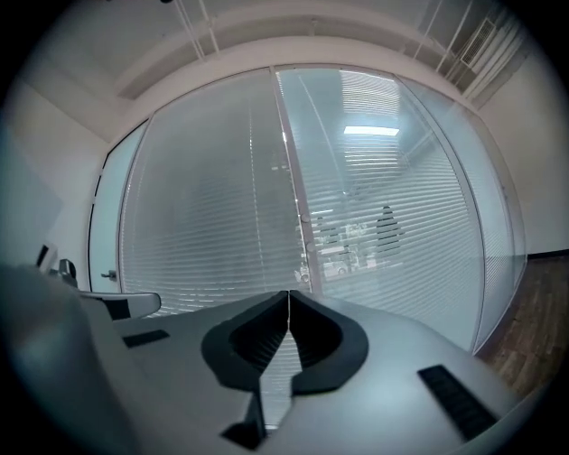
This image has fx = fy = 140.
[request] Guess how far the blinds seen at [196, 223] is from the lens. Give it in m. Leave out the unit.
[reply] 0.526
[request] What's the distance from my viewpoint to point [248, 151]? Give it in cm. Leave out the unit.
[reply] 57.3
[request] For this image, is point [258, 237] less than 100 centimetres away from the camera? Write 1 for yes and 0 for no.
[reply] 1
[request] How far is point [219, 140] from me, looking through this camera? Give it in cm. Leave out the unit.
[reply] 61.0
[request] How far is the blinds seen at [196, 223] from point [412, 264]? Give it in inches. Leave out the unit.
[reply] 35.2
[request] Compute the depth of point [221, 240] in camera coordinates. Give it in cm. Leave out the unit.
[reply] 50.2
